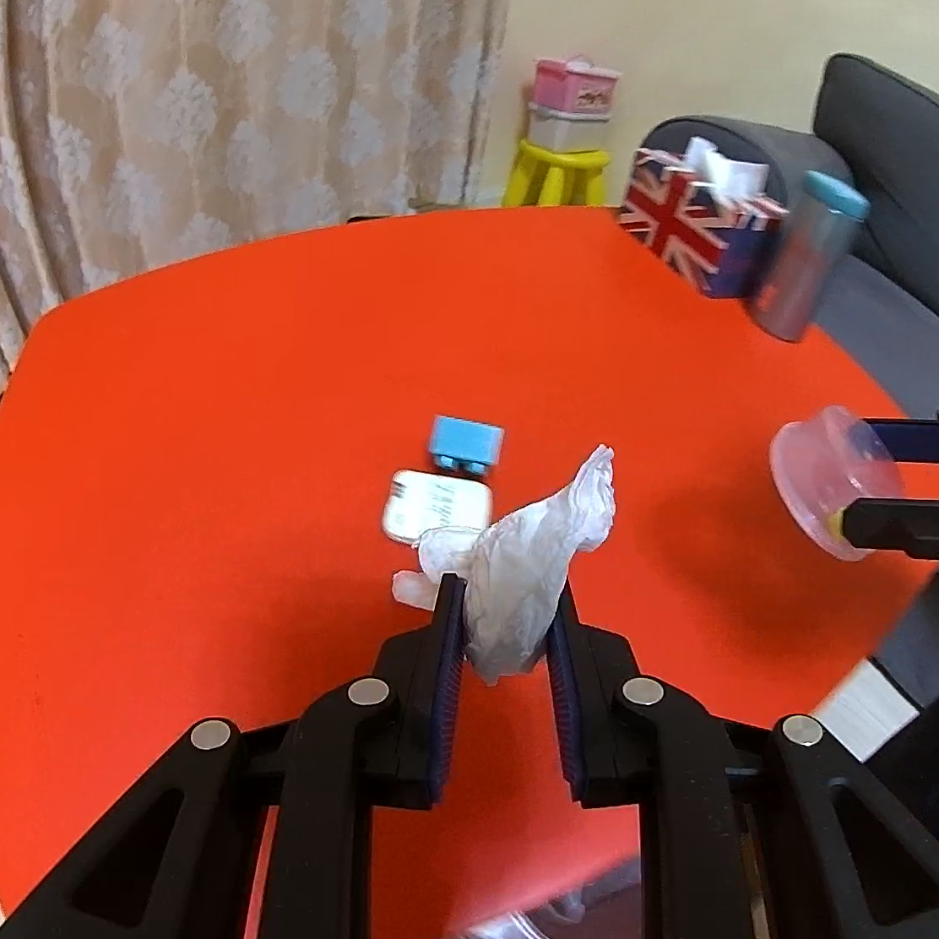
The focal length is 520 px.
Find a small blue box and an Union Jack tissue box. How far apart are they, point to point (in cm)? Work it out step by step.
Small blue box: at (458, 444), depth ≈ 25.2 cm
Union Jack tissue box: at (717, 242), depth ≈ 41.6 cm
Difference in the image plane ≈ 29.0 cm
Depth difference = 41.6 - 25.2 = 16.4 cm
Total distance = sqrt(difference in the image plane^2 + depth difference^2) = sqrt(29.0^2 + 16.4^2) = 33.3 cm
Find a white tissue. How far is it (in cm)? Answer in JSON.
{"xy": [515, 566], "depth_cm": 9.9}
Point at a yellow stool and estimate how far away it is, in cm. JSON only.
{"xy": [572, 181], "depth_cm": 144.6}
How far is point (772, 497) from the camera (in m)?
0.297
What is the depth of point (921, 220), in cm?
68.1
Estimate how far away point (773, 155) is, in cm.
49.4
